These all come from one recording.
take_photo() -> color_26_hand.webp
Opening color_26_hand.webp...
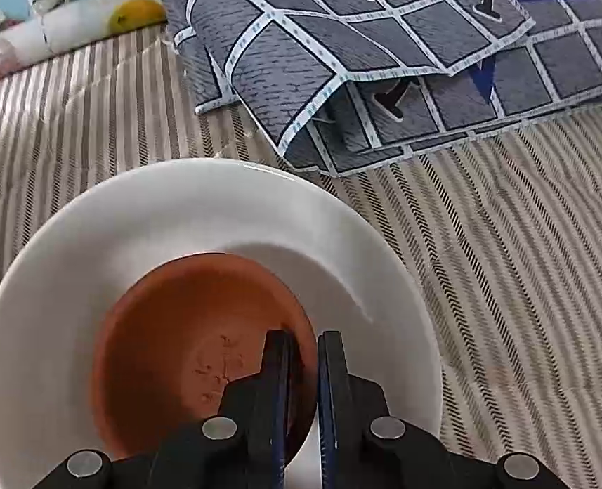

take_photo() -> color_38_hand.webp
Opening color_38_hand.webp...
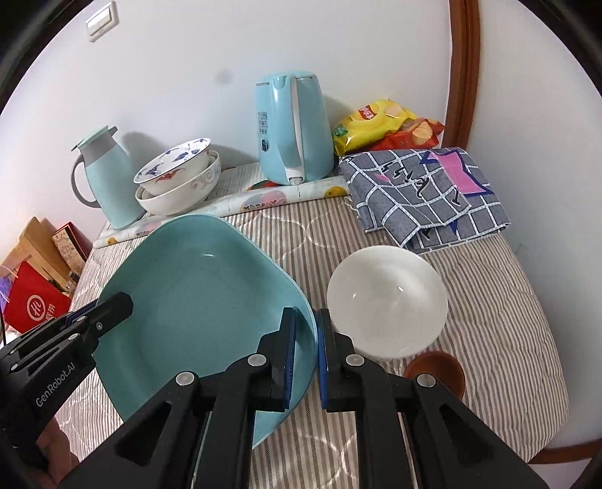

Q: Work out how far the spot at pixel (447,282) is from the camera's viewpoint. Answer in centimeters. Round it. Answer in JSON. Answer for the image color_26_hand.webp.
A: {"result_cm": 17}
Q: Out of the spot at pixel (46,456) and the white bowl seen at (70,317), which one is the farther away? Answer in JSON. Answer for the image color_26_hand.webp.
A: {"result": "white bowl seen at (70,317)"}
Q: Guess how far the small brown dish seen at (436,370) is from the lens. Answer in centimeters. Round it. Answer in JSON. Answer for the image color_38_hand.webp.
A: {"result_cm": 19}
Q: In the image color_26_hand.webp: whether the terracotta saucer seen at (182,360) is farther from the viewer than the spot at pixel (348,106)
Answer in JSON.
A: {"result": false}
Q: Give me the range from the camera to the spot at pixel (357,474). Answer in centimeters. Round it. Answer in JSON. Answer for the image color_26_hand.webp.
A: {"result_cm": 7}
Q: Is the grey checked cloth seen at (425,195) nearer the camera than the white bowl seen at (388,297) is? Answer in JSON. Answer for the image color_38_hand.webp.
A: {"result": false}
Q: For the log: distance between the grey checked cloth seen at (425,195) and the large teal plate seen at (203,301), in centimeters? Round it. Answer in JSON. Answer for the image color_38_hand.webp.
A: {"result_cm": 34}
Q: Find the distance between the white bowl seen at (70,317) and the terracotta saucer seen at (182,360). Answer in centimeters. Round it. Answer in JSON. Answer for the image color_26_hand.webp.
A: {"result_cm": 4}
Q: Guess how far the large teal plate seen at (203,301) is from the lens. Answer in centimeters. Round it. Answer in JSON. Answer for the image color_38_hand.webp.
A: {"result_cm": 14}
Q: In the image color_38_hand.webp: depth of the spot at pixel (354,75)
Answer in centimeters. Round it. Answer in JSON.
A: {"result_cm": 38}
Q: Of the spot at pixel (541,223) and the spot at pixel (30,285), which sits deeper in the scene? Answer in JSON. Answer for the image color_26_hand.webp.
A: {"result": "spot at pixel (541,223)"}
